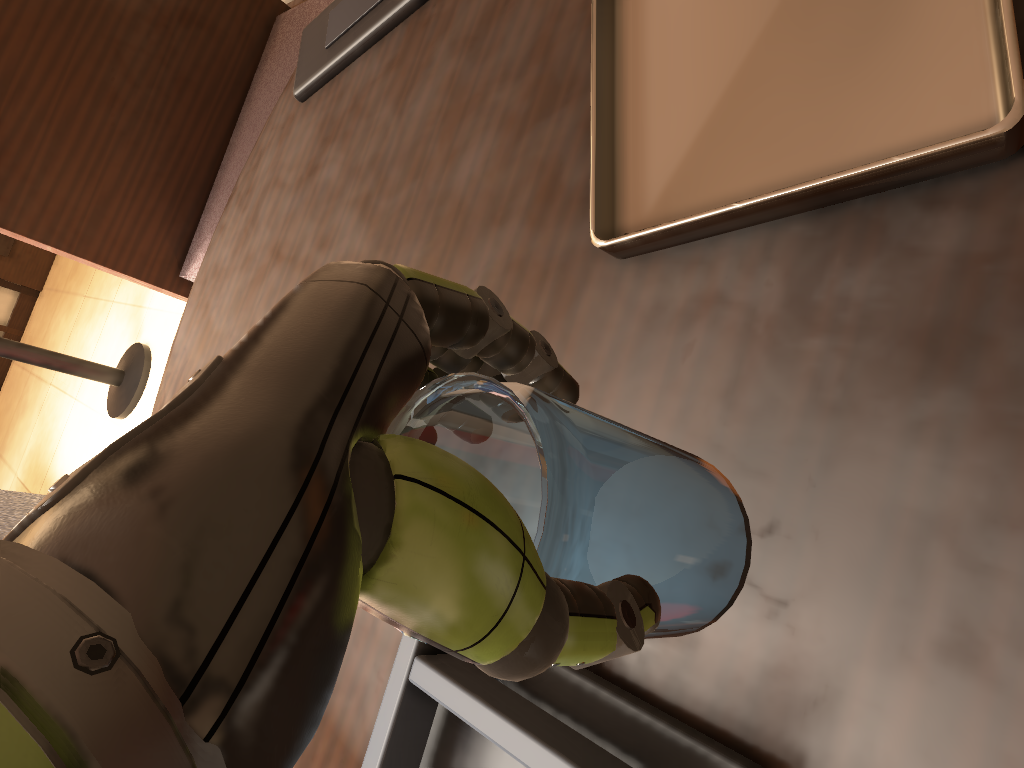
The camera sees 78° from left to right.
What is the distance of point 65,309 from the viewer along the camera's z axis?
3.96m

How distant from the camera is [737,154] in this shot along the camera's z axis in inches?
12.12

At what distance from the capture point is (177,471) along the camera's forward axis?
0.253 ft

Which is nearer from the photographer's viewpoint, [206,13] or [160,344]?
[206,13]

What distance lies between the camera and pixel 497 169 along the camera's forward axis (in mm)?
428

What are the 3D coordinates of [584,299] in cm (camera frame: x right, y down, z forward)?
(4.0, -4.7, 34.9)

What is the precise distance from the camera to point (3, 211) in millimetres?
890

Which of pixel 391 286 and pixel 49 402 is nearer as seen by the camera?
pixel 391 286

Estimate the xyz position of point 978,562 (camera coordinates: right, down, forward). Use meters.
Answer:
(0.156, 0.060, 0.211)

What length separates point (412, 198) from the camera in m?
0.48

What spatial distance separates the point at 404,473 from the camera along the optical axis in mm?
99

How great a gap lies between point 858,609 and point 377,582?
0.664 ft

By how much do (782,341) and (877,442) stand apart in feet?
0.19

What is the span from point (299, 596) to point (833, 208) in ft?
0.91

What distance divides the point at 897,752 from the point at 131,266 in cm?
113.8

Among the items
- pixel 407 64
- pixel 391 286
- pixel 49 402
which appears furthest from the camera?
pixel 49 402

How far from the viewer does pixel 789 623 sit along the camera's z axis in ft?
0.79

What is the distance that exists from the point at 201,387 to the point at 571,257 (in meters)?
0.29

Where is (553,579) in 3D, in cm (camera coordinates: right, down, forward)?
(0.9, 4.2, 13.6)

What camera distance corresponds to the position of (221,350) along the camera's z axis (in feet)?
2.03

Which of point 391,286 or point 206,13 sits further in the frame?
point 206,13

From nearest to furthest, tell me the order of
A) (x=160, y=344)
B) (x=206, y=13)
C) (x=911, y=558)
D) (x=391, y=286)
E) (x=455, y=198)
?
1. (x=391, y=286)
2. (x=911, y=558)
3. (x=455, y=198)
4. (x=206, y=13)
5. (x=160, y=344)
